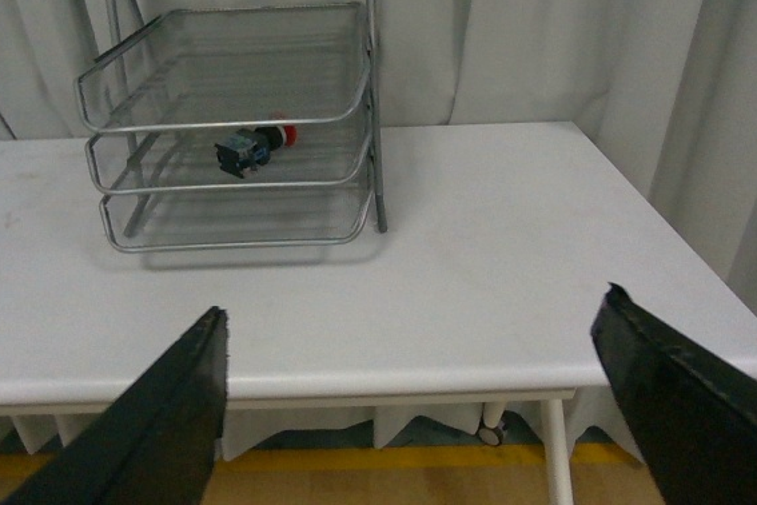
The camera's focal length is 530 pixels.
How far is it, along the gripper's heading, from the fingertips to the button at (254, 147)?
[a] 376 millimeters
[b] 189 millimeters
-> a
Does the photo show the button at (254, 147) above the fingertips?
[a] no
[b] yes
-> b
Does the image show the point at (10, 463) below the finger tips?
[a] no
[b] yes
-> b
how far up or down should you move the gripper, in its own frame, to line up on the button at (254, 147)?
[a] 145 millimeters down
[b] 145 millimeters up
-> a
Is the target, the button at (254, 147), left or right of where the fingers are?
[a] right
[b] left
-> b
